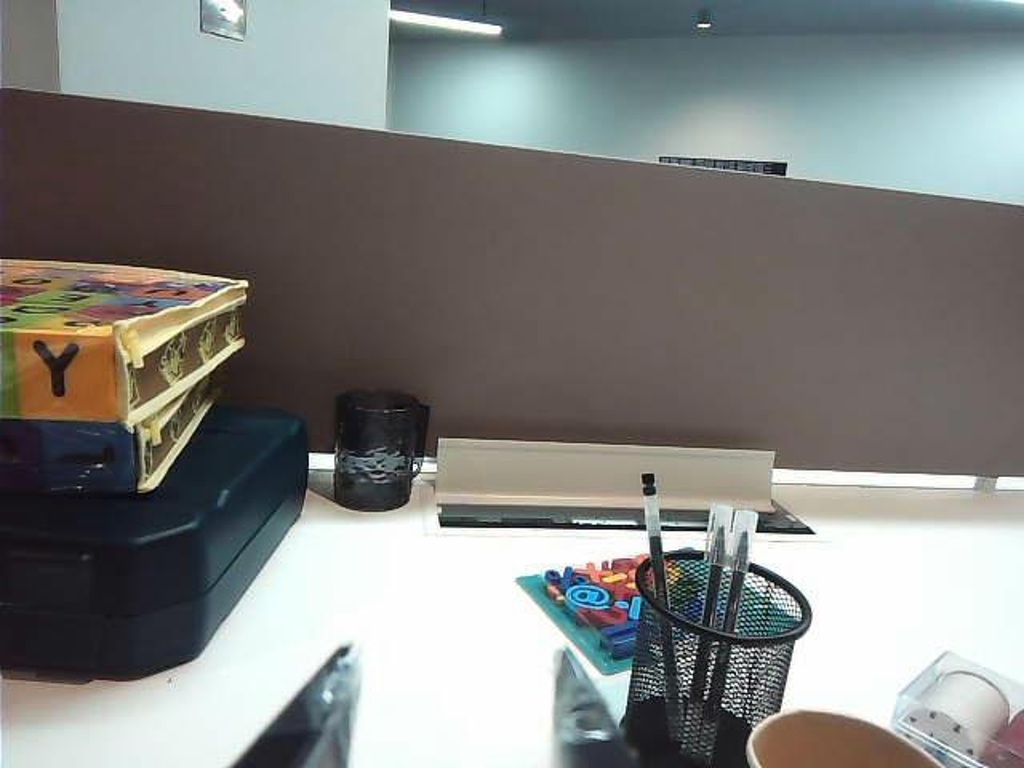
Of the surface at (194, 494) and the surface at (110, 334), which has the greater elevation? the surface at (110, 334)
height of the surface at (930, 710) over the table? 0.039 meters
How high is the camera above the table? 0.282 meters
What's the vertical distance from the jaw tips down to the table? 0.222 meters
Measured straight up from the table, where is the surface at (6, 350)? 0.183 meters
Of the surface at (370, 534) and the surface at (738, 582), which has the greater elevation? the surface at (738, 582)
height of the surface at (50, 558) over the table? 0.078 meters
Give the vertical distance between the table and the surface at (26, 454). 0.118 meters
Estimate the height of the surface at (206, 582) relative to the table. 0.050 meters
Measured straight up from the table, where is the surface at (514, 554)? 0.000 meters
